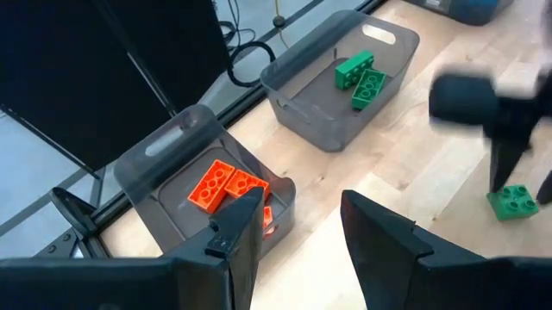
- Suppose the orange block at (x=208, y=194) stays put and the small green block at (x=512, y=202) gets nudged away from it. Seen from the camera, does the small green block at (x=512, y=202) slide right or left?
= right
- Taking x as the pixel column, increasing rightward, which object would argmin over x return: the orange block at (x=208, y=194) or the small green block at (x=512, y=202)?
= the orange block
